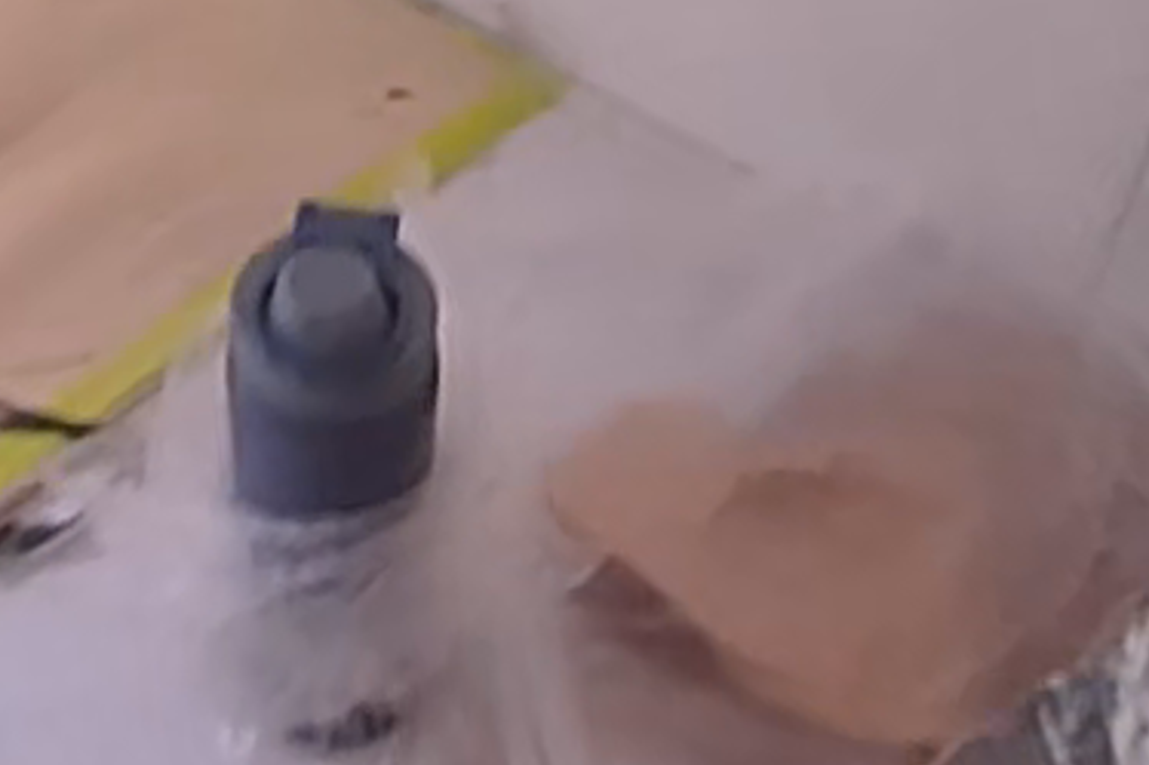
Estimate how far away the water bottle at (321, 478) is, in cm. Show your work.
Endpoints: (331, 202), (331, 757)
Real span ≈ 20.0 cm
Span in pixels = 757 - 202 = 555 px
Focal length ≈ 1940 px
Depth = focal length × real span / span in pixels = 1940 × 20.0 / 555 = 69.9 cm
